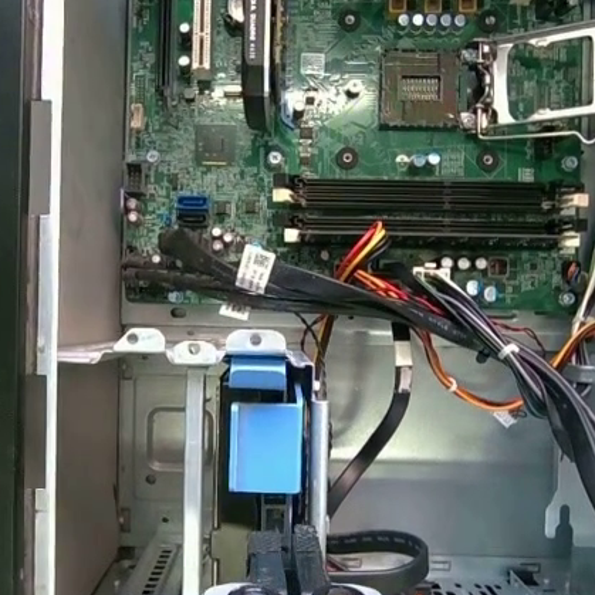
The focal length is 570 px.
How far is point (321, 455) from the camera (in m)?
0.175
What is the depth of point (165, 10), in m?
0.295
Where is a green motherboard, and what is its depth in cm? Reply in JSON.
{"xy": [367, 41], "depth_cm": 30.1}
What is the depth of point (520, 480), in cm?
31.8
